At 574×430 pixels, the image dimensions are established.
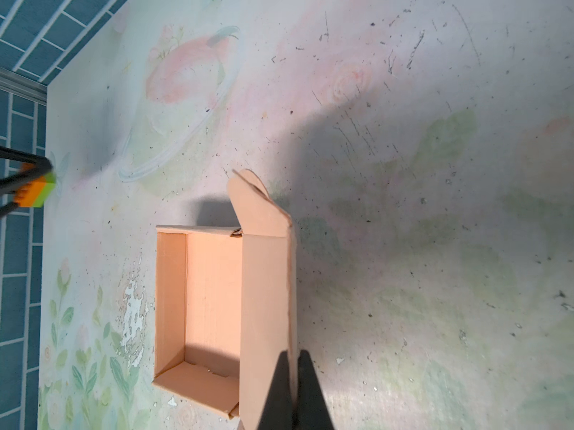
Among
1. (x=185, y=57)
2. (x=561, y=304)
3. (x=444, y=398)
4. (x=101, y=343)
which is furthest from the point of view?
(x=101, y=343)

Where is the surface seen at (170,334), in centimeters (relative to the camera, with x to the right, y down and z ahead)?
(-12.5, 12.2, 25.9)

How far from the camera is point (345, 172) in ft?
0.694

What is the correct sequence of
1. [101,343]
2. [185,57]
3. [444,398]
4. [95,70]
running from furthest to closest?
1. [95,70]
2. [101,343]
3. [185,57]
4. [444,398]

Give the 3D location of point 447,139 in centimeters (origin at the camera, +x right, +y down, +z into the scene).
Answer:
(11.7, -5.1, 17.6)

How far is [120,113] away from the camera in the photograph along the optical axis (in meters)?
0.414

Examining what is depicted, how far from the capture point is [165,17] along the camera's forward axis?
37.4 cm

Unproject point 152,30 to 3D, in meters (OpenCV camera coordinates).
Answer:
(-0.206, -0.264, 0.388)

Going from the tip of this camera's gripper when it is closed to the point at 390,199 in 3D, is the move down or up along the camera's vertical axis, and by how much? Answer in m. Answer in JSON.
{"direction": "up", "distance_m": 0.065}

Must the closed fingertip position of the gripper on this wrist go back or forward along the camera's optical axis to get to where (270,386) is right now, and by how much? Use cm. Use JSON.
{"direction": "back", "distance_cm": 1.8}

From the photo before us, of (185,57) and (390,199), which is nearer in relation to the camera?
(390,199)

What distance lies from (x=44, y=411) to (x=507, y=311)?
2.431 feet

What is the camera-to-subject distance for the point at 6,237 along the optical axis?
52.8 cm

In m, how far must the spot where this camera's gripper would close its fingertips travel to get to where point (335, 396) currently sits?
0.140

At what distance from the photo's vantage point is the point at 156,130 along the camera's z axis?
1.174ft

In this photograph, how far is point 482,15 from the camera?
17.5cm

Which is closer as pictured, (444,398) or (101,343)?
(444,398)

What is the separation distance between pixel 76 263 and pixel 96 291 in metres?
0.089

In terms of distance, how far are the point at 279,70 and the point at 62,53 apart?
1.874 feet

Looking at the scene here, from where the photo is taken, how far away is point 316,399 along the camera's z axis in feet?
0.221

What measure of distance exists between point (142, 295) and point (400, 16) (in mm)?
412

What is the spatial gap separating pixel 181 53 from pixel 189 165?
0.507 ft

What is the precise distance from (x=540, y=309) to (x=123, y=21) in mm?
638

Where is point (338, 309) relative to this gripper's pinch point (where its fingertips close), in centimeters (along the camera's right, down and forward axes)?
(4.3, 2.1, 10.9)

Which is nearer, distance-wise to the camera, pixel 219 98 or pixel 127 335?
pixel 219 98

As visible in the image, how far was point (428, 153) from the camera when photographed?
0.181m

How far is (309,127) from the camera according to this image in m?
0.234
